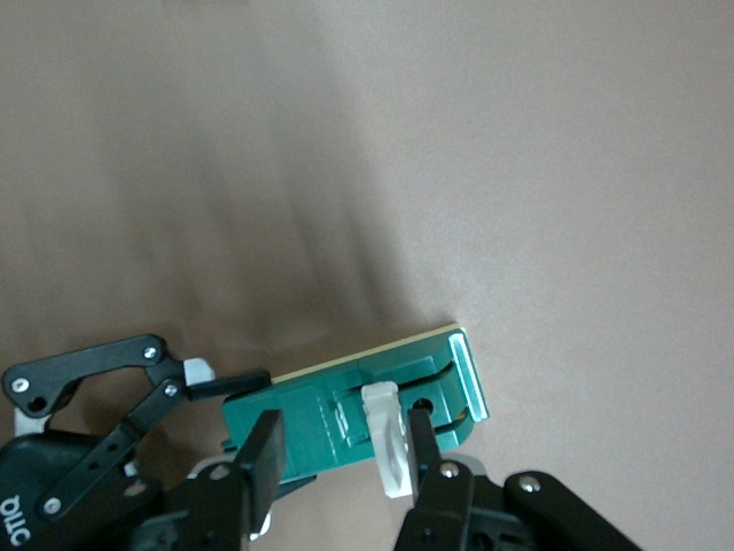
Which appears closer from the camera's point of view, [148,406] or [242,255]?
[148,406]

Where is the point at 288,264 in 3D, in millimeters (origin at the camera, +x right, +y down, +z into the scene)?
(-42, -7, 230)

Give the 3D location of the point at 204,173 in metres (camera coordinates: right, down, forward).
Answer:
(-0.086, -0.054, 0.229)

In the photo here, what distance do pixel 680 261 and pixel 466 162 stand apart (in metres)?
0.121

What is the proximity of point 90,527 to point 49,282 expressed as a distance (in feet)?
0.600

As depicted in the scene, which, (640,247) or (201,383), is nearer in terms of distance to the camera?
(201,383)

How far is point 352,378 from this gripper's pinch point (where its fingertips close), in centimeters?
4.0

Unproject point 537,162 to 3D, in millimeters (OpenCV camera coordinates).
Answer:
(85, -59, 226)

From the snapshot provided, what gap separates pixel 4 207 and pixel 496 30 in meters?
0.272

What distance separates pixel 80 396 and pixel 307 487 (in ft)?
0.426

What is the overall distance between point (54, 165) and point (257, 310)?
5.16 inches

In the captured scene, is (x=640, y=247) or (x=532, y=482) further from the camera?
(x=640, y=247)

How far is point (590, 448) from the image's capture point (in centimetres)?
23.1

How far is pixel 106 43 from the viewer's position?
22.8 cm

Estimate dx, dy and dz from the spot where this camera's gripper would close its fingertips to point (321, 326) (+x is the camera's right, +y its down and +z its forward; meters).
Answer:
(-0.014, -0.034, 0.068)

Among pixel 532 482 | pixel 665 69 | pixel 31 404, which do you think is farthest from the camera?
pixel 665 69

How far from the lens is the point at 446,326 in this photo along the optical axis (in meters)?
0.227

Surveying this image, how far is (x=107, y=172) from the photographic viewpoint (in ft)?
0.755

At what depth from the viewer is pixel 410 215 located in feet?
0.749

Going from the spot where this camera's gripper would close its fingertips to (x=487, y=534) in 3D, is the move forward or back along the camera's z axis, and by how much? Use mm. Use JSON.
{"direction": "back", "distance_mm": 61}

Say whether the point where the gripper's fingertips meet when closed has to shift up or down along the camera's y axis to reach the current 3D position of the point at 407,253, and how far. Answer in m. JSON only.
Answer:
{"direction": "up", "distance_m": 0.072}

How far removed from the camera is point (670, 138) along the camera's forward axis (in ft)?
0.733

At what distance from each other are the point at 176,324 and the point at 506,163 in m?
0.191

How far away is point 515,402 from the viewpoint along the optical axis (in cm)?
23.1

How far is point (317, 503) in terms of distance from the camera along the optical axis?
236mm

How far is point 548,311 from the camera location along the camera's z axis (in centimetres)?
22.9

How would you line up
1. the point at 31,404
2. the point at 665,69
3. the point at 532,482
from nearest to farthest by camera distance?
the point at 532,482
the point at 31,404
the point at 665,69
